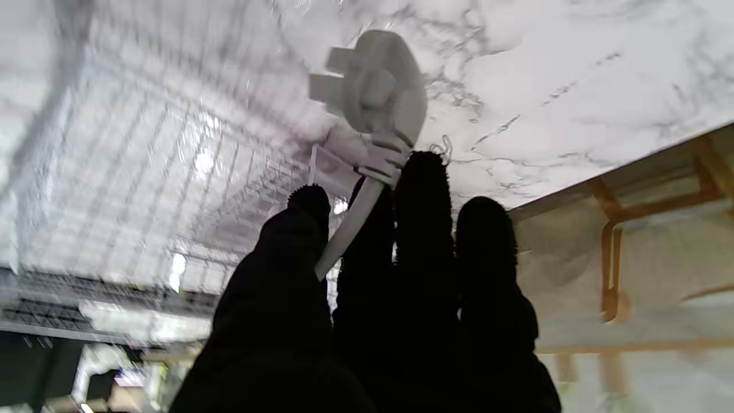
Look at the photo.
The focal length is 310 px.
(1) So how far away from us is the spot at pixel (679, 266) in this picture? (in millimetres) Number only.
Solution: 398
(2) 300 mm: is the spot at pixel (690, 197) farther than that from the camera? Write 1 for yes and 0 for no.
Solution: 1
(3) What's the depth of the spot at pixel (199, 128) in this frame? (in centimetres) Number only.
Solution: 27.0
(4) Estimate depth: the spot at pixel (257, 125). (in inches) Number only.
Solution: 10.5
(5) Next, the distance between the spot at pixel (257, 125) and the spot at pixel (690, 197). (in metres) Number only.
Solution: 0.559
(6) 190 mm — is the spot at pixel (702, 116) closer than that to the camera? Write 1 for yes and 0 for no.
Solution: 0
